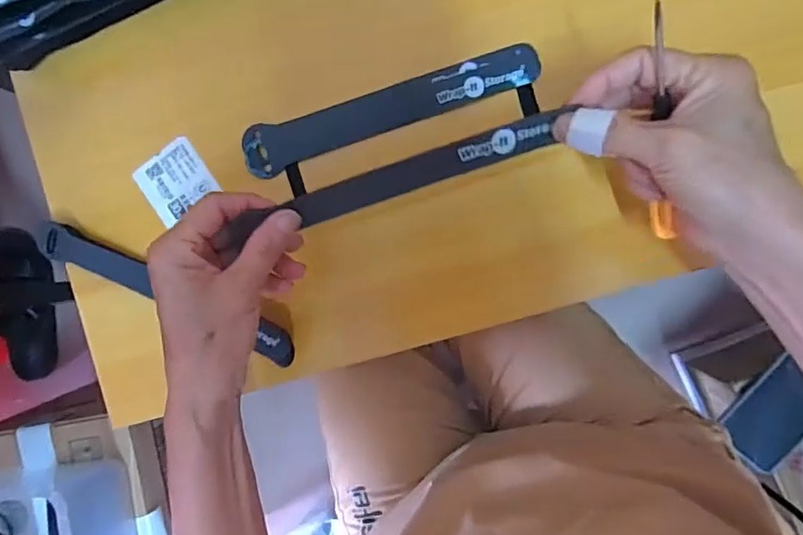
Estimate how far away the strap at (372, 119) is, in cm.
36.7
